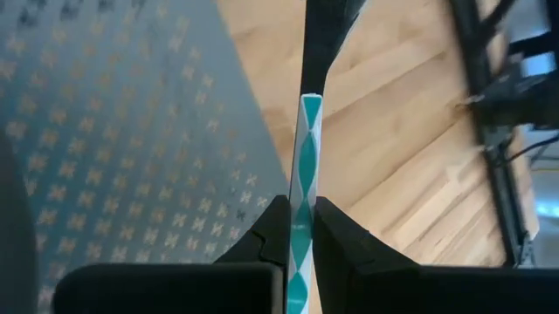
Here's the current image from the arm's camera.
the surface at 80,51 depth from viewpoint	5.1 inches
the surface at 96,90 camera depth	5.2 inches
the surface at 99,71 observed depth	5.3 inches
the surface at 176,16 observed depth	5.9 inches
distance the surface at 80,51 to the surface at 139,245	3.8 inches
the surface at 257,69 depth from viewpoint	13.5 inches
